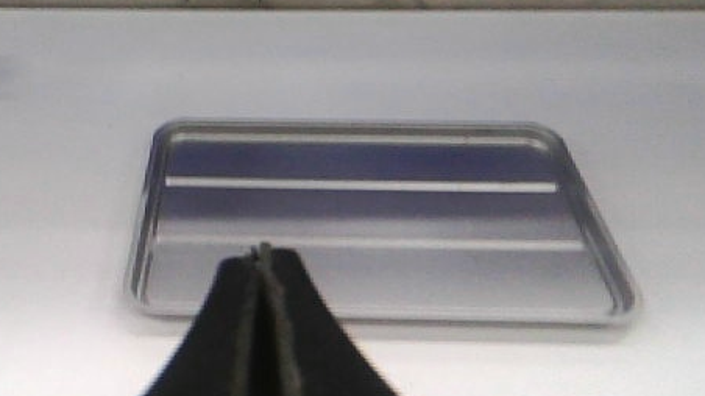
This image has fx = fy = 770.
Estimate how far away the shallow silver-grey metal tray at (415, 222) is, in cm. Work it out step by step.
True size ~ 23.4 cm
Opposite edges: (142, 217), (603, 226)
Size in the image = sqrt((603 - 142)**2 + (226 - 217)**2) = 461 px
Distance = focal length * true size / size in the image = 770 * 23.4 / 461 = 39.1 cm
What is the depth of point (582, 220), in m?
0.398
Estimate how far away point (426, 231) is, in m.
0.395
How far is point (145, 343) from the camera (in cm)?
34.1
